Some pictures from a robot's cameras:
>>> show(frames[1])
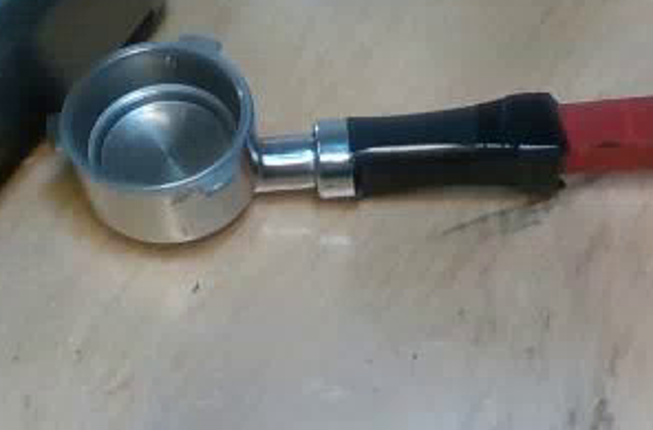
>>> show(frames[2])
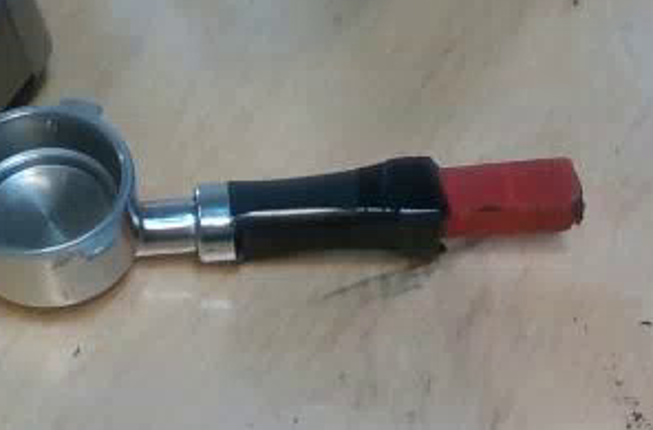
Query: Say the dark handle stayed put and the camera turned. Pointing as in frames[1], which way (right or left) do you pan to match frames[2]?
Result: Right.
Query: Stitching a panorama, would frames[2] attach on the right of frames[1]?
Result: Yes.
